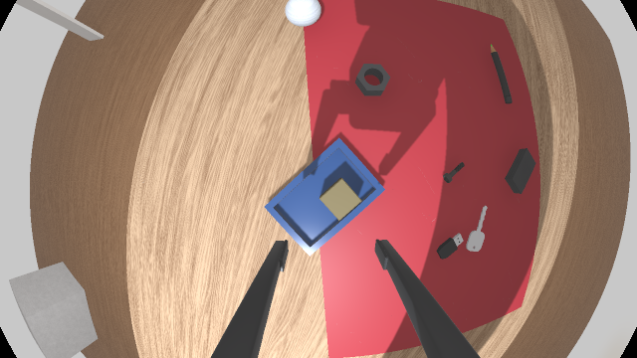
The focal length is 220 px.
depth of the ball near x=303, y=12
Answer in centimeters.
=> 19.2 cm
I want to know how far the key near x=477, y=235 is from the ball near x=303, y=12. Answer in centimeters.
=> 33.7 cm
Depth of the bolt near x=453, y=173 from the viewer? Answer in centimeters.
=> 21.5 cm
